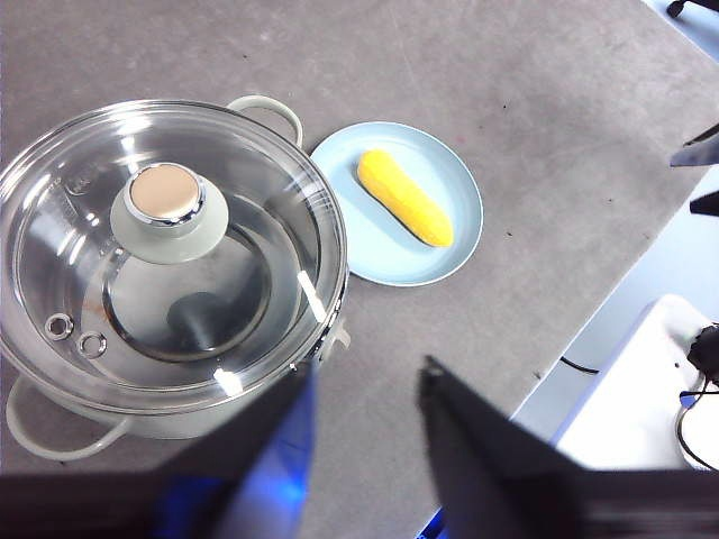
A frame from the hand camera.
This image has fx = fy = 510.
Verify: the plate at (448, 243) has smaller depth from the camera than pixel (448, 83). yes
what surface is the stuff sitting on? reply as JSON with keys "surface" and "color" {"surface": "flat tabletop", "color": "grey-brown"}
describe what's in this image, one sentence A pot with a clear lid sits next to a light blue plate with a yellow, elongated item on it, on a grey-brown tabletop, with blurred dark gripper fingers at the bottom and some white equipment with cables at the right.
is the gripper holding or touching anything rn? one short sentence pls The gripper doesn't appear to be holding anything; its blurred fingers are open.
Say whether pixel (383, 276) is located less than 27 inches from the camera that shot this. yes
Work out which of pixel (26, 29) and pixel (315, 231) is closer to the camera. pixel (315, 231)
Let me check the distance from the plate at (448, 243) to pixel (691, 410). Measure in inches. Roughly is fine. 14 inches
